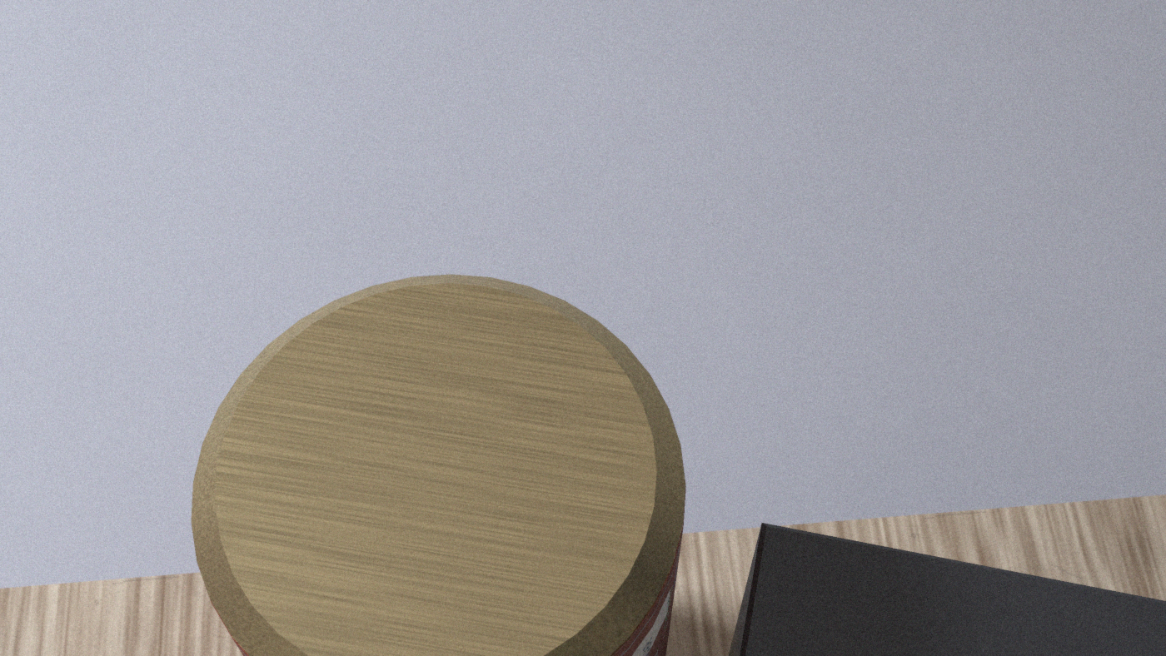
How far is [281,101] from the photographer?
1.263 ft

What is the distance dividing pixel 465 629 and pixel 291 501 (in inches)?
1.15

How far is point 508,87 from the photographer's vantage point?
1.270ft

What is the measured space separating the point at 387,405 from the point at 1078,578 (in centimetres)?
18.0

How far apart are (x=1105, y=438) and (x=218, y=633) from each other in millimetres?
197

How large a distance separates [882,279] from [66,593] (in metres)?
0.196

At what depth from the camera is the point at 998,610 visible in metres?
0.219

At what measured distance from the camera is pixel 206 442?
20.5cm

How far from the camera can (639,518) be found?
0.195 metres

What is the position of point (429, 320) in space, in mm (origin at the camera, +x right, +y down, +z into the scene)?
(-21, -1, 210)

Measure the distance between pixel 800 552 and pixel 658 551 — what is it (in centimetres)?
3.7

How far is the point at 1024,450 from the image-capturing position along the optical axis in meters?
0.335

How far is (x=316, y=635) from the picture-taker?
0.188 meters

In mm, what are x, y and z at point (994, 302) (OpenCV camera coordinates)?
(96, -6, 354)

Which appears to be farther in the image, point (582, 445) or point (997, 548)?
point (997, 548)

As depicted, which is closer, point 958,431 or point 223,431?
point 223,431

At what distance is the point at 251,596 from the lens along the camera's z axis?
19.0cm

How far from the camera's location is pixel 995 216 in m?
0.366

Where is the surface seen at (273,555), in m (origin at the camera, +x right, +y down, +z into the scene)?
(-0.040, 0.029, 0.193)

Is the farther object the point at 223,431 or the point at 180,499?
the point at 180,499

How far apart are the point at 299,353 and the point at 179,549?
5.24 inches
